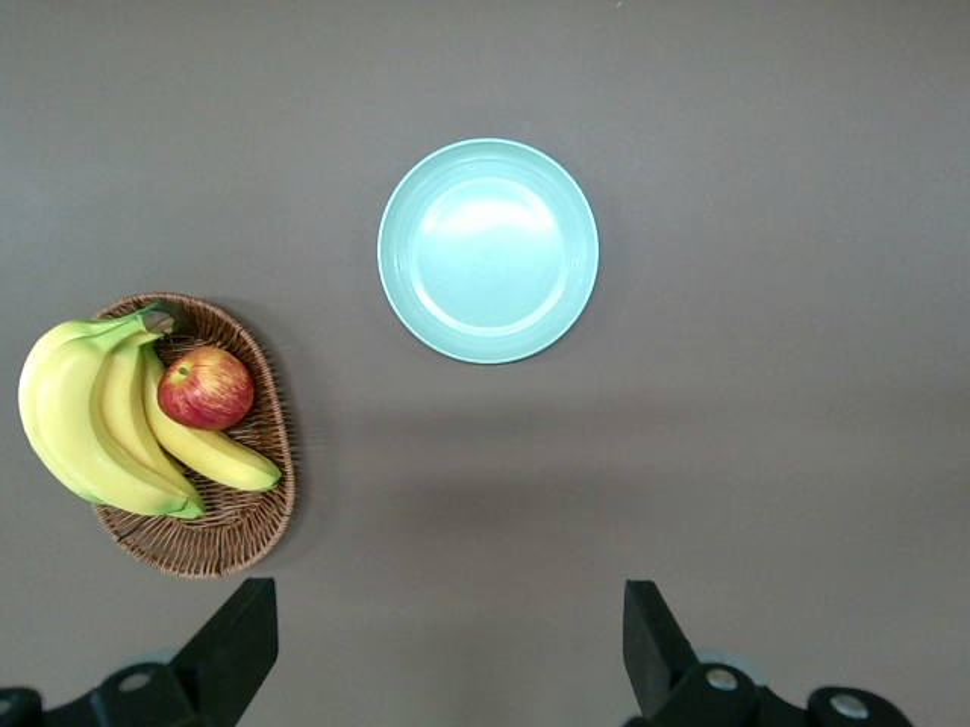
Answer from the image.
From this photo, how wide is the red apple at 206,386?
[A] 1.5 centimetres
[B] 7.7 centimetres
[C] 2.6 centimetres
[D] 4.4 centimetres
B

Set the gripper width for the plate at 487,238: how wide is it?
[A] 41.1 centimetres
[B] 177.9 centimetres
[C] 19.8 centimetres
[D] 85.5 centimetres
C

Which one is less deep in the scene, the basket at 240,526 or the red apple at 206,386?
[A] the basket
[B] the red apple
B

